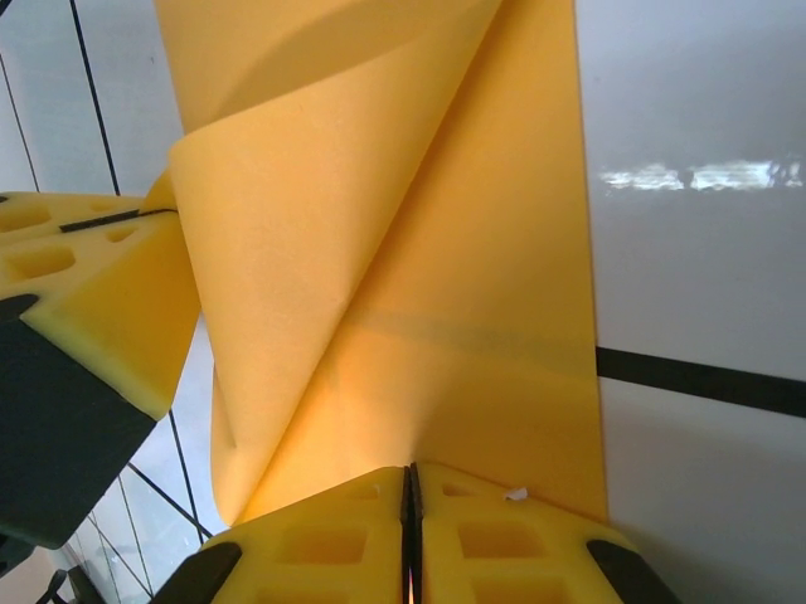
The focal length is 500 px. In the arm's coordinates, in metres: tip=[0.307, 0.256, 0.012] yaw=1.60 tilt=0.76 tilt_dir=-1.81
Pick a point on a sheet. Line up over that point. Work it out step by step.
Sheet: at (466, 290)
Where the gripper would land: (420, 486)
Offset right in the picture ~ 0.011 m
Offset up in the picture ~ 0.041 m
Picture right, in the arm's axes = (cos(yaw), sin(yaw)) = (cos(1.60), sin(1.60)) = (-0.029, 1.000)
Picture up, in the arm's axes = (-sin(yaw), cos(yaw)) = (-1.000, -0.029)
Move = offset right * picture right + offset up * picture up = 0.011 * (-0.029, 1.000) + 0.041 * (-1.000, -0.029) = (-0.041, 0.010) m
Goal = tip + move = (0.307, 0.256) + (-0.041, 0.010) = (0.266, 0.266) m
Length of the move = sqrt((-0.041)**2 + 0.010**2) = 0.042 m
Lined up to begin with (within 0.02 m)? 0.042 >= 0.02, so no
